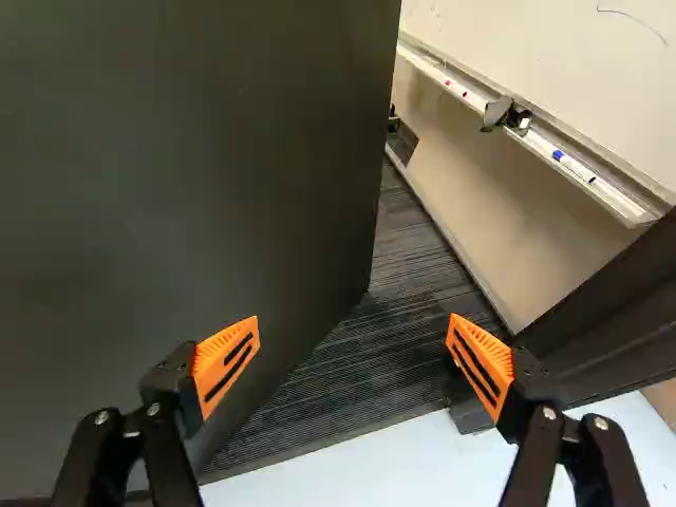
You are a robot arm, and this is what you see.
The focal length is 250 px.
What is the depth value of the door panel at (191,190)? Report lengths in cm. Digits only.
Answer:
33.4
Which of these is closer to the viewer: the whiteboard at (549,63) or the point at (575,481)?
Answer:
point at (575,481)
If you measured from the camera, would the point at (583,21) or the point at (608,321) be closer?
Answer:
point at (608,321)
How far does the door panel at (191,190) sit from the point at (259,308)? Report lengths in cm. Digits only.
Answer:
32.4
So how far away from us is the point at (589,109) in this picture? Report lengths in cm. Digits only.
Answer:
55.2
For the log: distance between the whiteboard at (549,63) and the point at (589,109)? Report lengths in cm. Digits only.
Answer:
16.5
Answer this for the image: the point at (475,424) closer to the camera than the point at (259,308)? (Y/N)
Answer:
N
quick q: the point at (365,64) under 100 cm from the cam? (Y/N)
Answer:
Y
